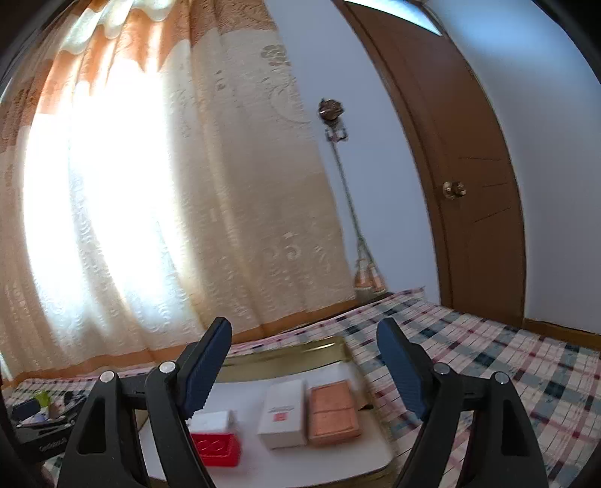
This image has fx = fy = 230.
Would you say the tray at x=293, y=355 sits under 10 centimeters away from the camera? Write 1 for yes and 0 for no. Answer: 0
Does the spot at x=368, y=163 or the spot at x=295, y=371 sit farther from the camera? Answer: The spot at x=368, y=163, it's more distant.
What's the camera depth reading for the spot at x=193, y=148? Answer: The spot at x=193, y=148 sits about 35.4 centimeters away.
Can you tell me which is farther away, the spot at x=458, y=335 or the spot at x=184, y=239? Answer: Farther: the spot at x=184, y=239
For this image, determine the depth of the spot at x=189, y=297. Answer: That's 39.2 centimeters.
How far into the scene is the spot at x=264, y=106, counting from the camera? Answer: 37.0 centimeters, roughly.
